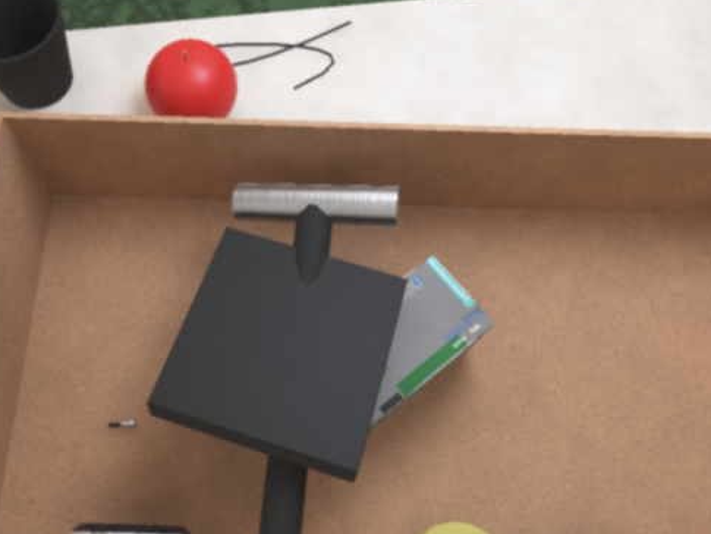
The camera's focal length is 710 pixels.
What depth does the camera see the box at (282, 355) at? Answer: 0.420 meters
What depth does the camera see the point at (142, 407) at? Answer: 0.506 meters
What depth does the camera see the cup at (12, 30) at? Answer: 0.573 meters
